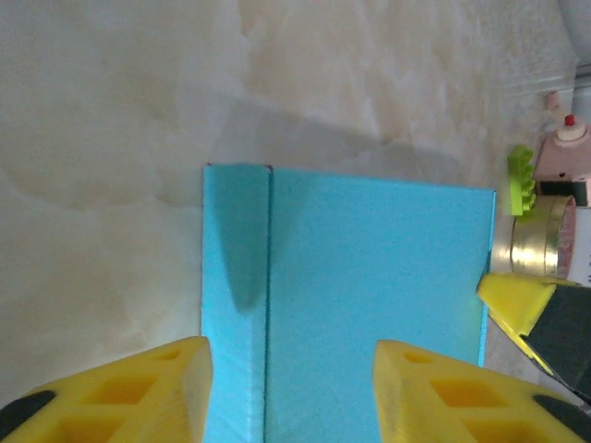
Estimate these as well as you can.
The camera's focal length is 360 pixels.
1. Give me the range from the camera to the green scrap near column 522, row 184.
around 35.0 cm
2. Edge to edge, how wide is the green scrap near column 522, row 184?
around 2.3 cm
